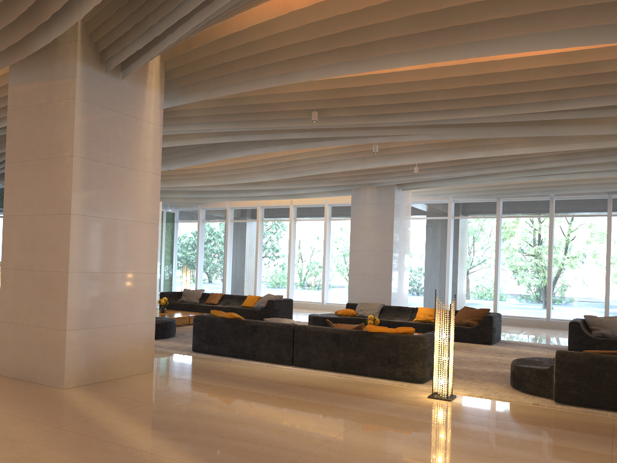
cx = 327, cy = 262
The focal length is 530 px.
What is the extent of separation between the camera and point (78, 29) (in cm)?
575

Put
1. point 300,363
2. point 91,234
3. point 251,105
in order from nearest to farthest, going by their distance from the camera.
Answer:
point 91,234
point 300,363
point 251,105

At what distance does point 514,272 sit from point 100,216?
38.7ft

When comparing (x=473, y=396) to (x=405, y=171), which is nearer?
(x=473, y=396)

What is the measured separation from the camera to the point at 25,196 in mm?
6123

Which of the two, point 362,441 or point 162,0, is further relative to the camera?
point 162,0

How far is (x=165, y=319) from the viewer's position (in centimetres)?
1000

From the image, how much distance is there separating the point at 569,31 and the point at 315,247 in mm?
13415

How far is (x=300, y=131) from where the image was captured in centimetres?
871

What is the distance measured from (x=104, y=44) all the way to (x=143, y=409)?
3842 millimetres

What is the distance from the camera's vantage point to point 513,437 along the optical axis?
457 centimetres

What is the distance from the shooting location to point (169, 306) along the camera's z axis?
14328 mm

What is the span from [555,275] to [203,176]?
32.2 ft

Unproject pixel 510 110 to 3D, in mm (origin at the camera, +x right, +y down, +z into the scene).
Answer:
(2421, -2007, 7045)

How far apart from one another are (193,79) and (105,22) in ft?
4.36

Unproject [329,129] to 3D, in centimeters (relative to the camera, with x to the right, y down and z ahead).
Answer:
(5, -213, 856)

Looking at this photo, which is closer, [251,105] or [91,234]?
[91,234]

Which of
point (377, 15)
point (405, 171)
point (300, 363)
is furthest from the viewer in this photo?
point (405, 171)

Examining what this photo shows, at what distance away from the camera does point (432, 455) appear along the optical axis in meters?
4.05

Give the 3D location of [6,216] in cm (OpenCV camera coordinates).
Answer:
(-378, -54, 630)

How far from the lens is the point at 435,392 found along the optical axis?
19.7 ft

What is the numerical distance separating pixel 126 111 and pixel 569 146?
22.8 ft

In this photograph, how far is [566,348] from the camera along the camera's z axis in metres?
10.2
